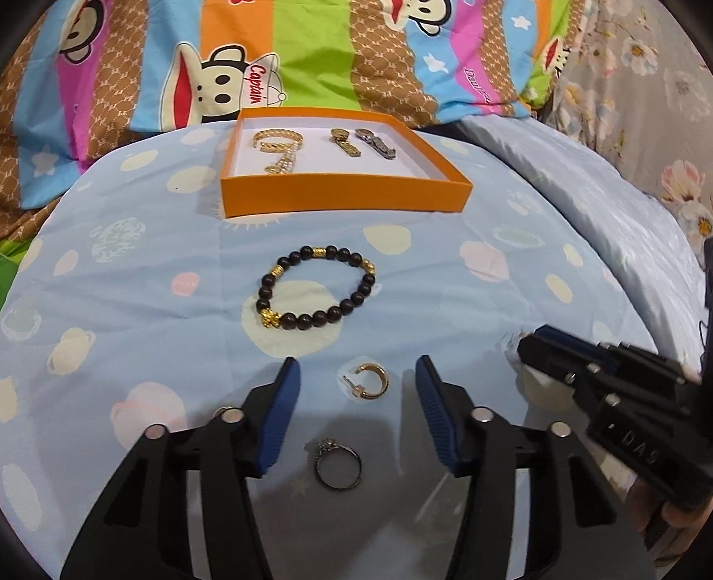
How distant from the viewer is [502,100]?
1.734 ft

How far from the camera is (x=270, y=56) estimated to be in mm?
328

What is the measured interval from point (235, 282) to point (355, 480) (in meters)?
0.123

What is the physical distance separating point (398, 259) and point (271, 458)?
14.5 cm

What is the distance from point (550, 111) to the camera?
0.757 m

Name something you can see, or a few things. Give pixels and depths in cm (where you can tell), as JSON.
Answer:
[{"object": "colourful monkey-print quilt", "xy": [310, 54], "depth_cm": 35.1}, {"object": "small ring", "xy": [225, 411]}, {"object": "orange box", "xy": [347, 194], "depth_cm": 19.7}, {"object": "silver ring", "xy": [338, 465]}, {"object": "gold bracelet", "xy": [278, 140]}, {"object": "gold hoop earring", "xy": [369, 383]}]

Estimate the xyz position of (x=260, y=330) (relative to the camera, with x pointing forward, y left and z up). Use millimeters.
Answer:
(136, 49, -21)

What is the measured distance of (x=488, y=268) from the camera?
0.655ft

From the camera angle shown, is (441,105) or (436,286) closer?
(436,286)

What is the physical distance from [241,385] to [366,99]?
0.503 meters

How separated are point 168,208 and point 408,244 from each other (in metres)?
0.194

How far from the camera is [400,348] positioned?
14.4 cm

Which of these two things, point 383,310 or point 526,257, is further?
point 526,257

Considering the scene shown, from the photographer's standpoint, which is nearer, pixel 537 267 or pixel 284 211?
pixel 284 211

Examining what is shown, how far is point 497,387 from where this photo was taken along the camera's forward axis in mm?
136

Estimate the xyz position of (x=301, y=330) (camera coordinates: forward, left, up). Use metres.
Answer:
(0.141, 0.028, -0.021)

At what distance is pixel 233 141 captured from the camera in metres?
0.217

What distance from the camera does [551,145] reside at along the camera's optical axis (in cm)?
51.2
